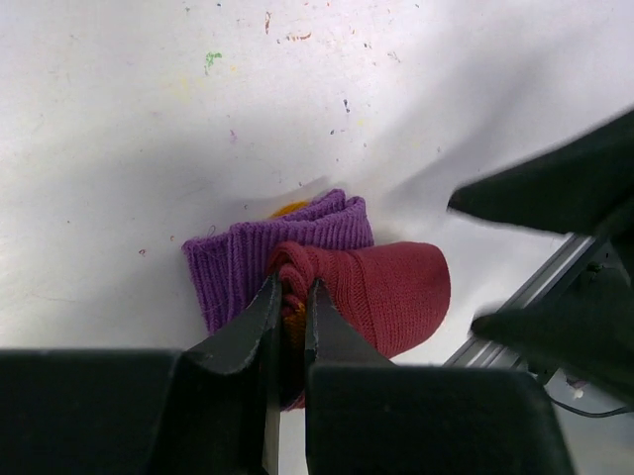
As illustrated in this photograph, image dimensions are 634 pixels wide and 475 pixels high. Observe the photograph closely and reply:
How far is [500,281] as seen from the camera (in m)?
0.295

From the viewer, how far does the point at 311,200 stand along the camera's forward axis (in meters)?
0.185

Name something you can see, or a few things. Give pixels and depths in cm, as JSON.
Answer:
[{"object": "socks", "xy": [381, 287], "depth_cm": 16.0}]

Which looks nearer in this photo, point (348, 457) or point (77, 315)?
point (348, 457)

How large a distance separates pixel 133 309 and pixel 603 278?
0.382 m

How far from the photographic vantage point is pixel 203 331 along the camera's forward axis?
162mm

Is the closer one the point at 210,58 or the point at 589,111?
the point at 210,58

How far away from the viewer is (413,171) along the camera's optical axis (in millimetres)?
225

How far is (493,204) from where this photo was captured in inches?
6.02

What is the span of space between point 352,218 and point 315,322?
0.084 m

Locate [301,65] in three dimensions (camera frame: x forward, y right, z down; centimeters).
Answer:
(17.4, -0.6, -7.9)

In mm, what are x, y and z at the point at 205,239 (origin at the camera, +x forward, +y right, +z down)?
(154, -44, 0)

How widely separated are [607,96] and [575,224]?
311 millimetres

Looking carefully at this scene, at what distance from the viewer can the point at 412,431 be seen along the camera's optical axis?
0.097 feet

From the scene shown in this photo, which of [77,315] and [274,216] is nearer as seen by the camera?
[77,315]

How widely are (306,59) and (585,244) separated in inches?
13.11

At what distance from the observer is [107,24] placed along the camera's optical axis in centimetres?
12.9

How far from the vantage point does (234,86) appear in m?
0.157
